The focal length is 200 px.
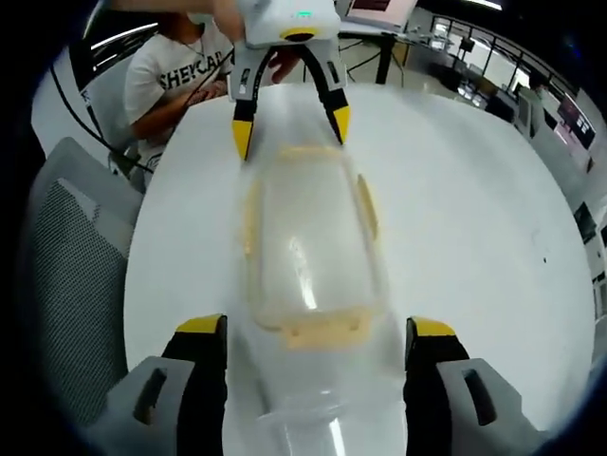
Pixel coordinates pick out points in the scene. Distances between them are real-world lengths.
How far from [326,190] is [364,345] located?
5.80 inches

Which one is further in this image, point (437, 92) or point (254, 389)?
point (437, 92)

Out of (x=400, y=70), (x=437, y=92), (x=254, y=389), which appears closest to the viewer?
(x=254, y=389)

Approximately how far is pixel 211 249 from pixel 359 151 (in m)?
0.202

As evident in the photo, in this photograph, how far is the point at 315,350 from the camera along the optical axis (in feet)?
0.428

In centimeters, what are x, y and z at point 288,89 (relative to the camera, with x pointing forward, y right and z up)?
(33.8, -4.7, 29.0)

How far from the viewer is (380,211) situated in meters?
0.190

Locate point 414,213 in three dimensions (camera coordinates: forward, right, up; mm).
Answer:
(190, 108, 19)

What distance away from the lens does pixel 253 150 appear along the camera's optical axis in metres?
0.233

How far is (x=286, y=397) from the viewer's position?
111mm

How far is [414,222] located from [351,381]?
0.513 feet

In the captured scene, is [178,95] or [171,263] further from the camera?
[178,95]

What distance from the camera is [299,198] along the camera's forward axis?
196 mm

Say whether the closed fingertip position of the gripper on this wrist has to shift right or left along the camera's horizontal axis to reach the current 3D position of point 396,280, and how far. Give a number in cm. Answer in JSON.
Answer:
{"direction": "right", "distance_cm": 6.1}

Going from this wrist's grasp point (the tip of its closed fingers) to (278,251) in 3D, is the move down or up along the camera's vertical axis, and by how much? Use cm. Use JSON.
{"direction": "up", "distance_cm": 3.9}

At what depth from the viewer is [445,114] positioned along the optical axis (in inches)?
12.98

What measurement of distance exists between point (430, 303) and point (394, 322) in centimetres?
3.9

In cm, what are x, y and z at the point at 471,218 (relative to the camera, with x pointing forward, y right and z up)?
(18.8, 19.6, 1.5)

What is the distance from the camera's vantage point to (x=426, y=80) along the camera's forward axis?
2.641 meters

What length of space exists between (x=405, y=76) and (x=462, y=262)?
4.018 metres

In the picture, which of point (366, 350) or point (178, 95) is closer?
point (366, 350)

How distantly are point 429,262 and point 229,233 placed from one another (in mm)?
188

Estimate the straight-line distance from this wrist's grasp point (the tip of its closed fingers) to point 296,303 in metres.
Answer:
0.030

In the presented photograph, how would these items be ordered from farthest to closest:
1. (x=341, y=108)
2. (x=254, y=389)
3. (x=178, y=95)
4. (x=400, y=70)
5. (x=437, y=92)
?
1. (x=400, y=70)
2. (x=437, y=92)
3. (x=178, y=95)
4. (x=341, y=108)
5. (x=254, y=389)

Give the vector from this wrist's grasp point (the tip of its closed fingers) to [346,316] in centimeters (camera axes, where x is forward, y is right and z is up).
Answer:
(1.4, 1.5, -1.0)

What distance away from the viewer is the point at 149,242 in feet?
0.559

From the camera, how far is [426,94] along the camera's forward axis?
0.385 meters
